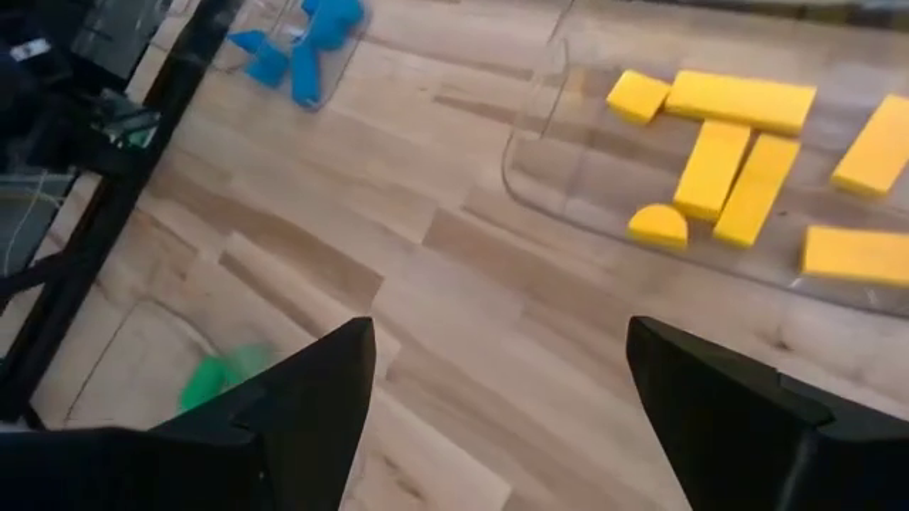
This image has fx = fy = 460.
<question>Given a maximum jaw aperture of 6 centimeters, is the small yellow block at column 639, row 92 too wide to be grasped between the jaws? Yes or no?</question>
<answer>no</answer>
<question>the move from the yellow bar at column 764, row 104 to the small yellow block at column 639, row 92 in camera left/right, up/down, forward/back?</question>
<answer>left 7 centimeters / up 2 centimeters / forward 4 centimeters</answer>
